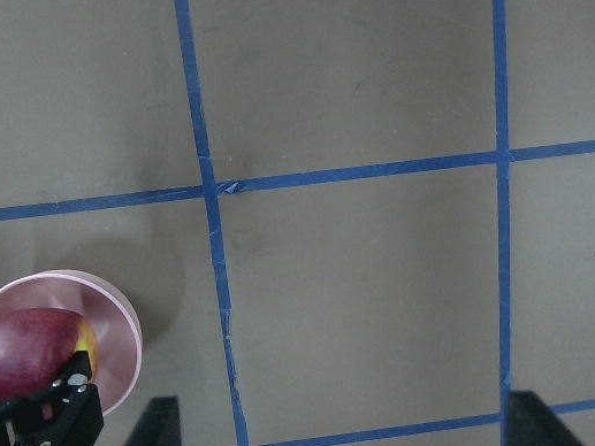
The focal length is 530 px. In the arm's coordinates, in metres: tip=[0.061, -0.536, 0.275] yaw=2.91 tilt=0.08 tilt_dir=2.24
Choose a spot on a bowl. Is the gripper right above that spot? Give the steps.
Bowl: pixel (119, 322)
Where the gripper would land: (295, 234)
Gap right in the picture ≈ -0.141 m
Gap up in the picture ≈ -0.063 m
Picture right, in the arm's axes = (cos(yaw), sin(yaw)) = (cos(2.91), sin(2.91)) = (-0.973, 0.230)
Picture up, in the arm's axes = (-sin(yaw), cos(yaw)) = (-0.230, -0.973)
Move = gap right × picture right + gap up × picture up = -0.141 × (-0.973, 0.230) + (-0.063) × (-0.230, -0.973) = (0.152, 0.029) m
Goal = tip + move = (0.061, -0.536) + (0.152, 0.029) = (0.213, -0.507) m
Length of the move = √(0.152² + 0.029²) = 0.155 m
Lined up (within 0.02 m)? 0.155 ≥ 0.02, so no
